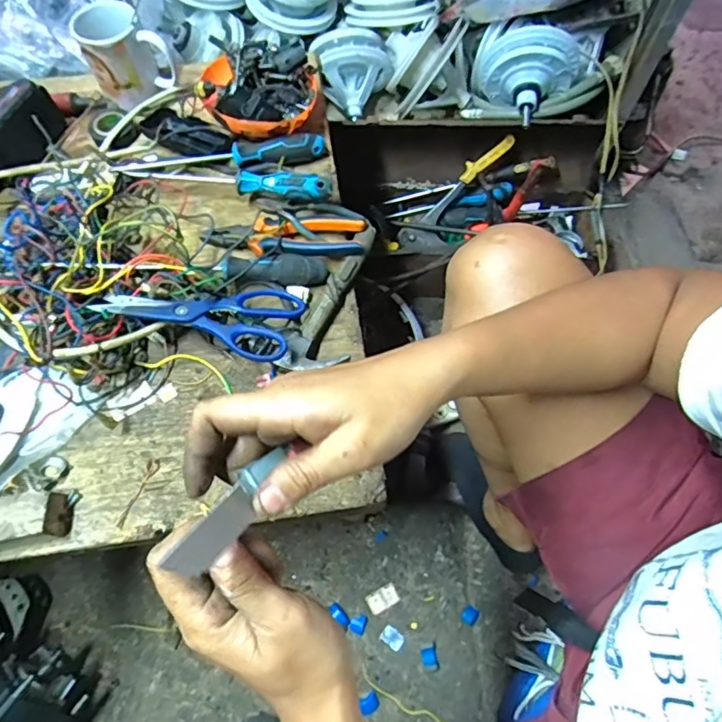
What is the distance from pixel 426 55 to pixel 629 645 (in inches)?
31.32

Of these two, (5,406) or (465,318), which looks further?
(5,406)

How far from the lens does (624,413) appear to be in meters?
0.426

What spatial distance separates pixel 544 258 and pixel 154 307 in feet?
1.222

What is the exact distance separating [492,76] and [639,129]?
389 millimetres

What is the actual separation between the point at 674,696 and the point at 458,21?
865mm

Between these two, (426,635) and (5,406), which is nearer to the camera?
(5,406)

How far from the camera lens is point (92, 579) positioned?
760 millimetres

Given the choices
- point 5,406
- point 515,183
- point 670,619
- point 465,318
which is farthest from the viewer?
point 515,183

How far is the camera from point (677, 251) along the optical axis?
103.2 cm

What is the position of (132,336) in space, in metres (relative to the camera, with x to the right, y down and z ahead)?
(-0.230, -0.024, 0.535)

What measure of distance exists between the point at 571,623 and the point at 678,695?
160mm

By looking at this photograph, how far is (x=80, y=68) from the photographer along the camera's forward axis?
77.4cm

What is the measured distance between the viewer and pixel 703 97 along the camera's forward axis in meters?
1.249

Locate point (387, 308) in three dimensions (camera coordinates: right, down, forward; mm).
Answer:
(42, -84, 848)

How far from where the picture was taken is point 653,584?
0.301m

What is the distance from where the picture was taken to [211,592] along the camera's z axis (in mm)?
254

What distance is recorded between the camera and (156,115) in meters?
0.691

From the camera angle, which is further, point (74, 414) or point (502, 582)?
point (502, 582)

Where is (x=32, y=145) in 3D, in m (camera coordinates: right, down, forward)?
(-0.390, -0.256, 0.631)

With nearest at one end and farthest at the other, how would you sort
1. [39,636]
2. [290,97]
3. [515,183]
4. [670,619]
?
1. [670,619]
2. [290,97]
3. [39,636]
4. [515,183]

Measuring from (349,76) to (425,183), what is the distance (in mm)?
216

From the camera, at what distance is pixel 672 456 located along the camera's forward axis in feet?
1.430
